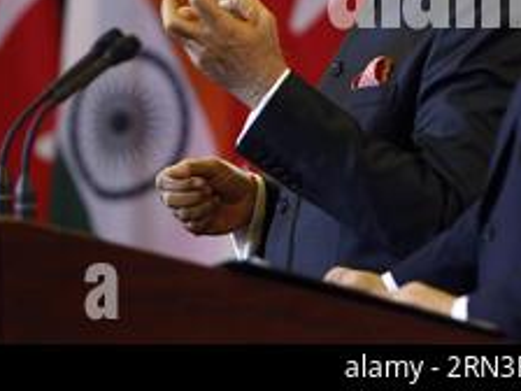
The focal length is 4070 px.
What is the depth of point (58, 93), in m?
5.129
